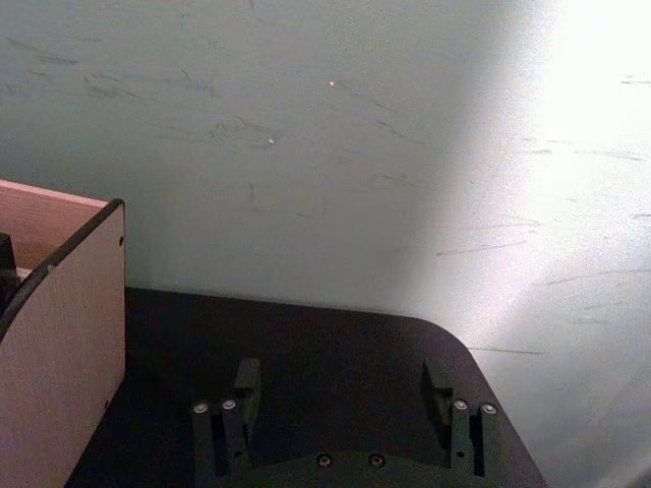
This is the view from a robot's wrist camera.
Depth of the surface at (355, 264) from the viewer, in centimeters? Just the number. 38.7
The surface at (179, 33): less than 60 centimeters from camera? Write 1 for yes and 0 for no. 1
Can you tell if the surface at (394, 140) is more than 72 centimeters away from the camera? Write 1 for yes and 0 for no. 0
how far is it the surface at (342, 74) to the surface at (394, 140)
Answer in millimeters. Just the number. 68
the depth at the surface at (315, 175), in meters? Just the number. 0.333
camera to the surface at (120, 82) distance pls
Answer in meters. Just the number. 0.277
